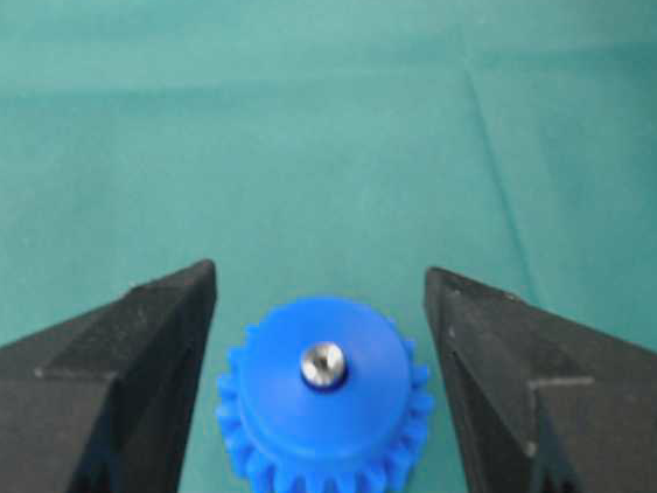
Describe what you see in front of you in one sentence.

Two dark gripper fingers are on either side of a blue plastic gear with a hole in its centre, with a creased green cloth-like surface behind it.

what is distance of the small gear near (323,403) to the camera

207 millimetres

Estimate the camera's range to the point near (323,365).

209 millimetres

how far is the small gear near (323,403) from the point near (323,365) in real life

10 millimetres

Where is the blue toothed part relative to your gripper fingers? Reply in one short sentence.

It is between the two dark gripper fingers.

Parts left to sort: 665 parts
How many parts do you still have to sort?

665 parts

